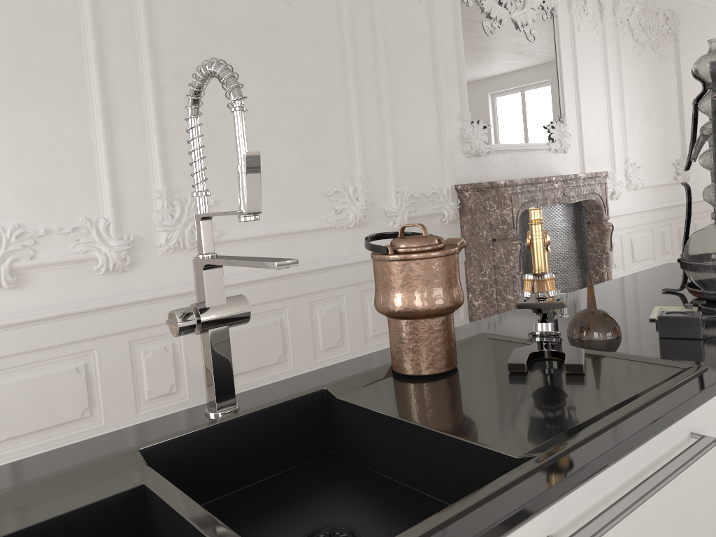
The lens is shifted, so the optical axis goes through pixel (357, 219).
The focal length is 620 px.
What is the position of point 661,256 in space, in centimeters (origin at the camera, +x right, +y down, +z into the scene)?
(349, 44, 711)

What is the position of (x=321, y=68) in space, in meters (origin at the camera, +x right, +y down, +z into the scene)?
(-0.24, -1.01, 4.14)

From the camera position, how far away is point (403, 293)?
1.13 metres

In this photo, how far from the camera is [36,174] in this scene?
9.94 ft

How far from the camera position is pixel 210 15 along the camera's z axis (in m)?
3.64

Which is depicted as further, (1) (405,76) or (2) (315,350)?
(1) (405,76)

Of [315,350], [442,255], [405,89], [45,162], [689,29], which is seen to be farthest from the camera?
[689,29]

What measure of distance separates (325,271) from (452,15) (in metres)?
2.38

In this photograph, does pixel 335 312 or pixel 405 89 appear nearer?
pixel 335 312

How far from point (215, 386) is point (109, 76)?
2.68m

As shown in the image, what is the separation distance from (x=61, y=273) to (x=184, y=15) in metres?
1.59

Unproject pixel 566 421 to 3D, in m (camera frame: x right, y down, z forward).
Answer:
(0.30, 0.29, 0.89)

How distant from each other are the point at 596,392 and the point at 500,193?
3.73 m

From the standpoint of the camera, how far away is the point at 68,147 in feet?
10.3

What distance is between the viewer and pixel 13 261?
2.94 metres

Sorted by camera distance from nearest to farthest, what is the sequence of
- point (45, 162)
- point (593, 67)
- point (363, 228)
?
1. point (45, 162)
2. point (363, 228)
3. point (593, 67)

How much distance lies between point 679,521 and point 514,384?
0.30m

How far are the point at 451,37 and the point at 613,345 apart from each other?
13.5ft

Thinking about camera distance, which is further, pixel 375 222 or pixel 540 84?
pixel 540 84

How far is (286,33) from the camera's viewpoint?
13.0ft

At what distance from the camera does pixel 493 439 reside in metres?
0.86

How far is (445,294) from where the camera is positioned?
1130mm

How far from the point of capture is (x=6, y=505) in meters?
0.78
